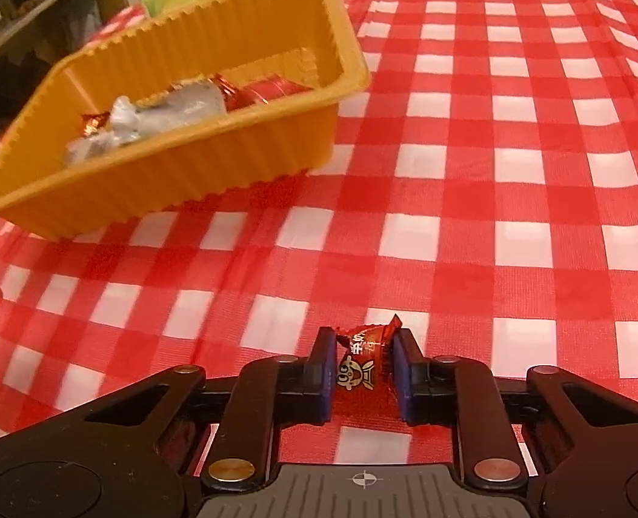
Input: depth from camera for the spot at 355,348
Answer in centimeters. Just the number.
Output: 13.2
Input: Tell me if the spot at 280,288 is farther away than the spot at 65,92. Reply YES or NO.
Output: NO
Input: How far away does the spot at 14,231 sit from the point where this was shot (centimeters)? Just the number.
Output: 31.3
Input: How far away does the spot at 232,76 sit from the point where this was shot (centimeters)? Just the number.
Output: 36.2
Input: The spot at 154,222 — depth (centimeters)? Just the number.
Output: 27.5
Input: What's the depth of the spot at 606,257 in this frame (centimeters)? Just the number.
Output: 18.5
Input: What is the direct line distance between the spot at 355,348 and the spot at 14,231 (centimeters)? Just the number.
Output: 32.3
